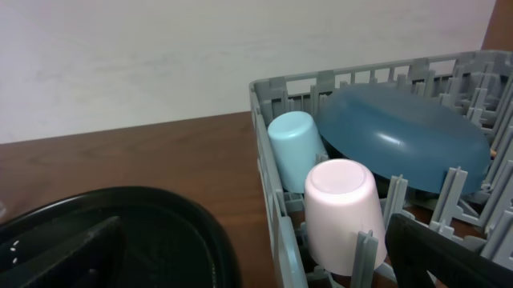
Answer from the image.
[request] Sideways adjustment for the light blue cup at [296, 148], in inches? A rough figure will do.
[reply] 2 to the right
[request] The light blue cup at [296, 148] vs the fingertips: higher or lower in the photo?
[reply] higher
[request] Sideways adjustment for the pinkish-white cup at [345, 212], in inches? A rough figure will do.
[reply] 3 to the right
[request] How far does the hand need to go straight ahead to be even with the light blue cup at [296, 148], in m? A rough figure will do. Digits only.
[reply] 0.20
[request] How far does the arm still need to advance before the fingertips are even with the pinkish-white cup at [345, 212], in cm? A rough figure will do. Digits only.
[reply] 9
